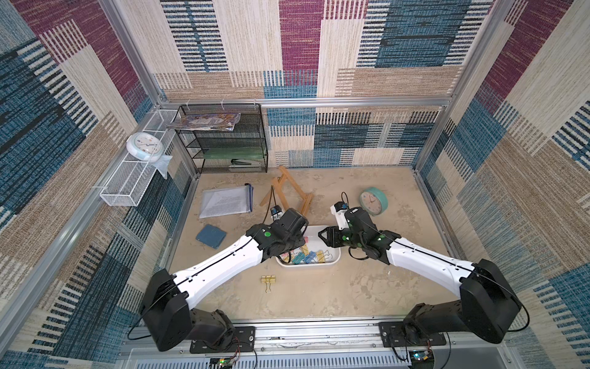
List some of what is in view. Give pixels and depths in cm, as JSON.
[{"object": "green folder on shelf", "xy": [245, 153], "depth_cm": 98.5}, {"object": "clear zip document pouch", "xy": [238, 199], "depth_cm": 108.9}, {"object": "black wire mesh shelf", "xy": [237, 150], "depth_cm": 115.1}, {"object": "magazine on shelf top", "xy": [201, 121], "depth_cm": 89.1}, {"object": "blue square cloth pad", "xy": [213, 236], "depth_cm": 98.0}]
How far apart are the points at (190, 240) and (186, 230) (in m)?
0.069
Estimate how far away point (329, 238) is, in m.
0.761
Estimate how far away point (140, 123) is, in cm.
84.4
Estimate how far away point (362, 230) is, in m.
0.656
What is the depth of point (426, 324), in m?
0.613
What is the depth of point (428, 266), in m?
0.505
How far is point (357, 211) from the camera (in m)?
0.677
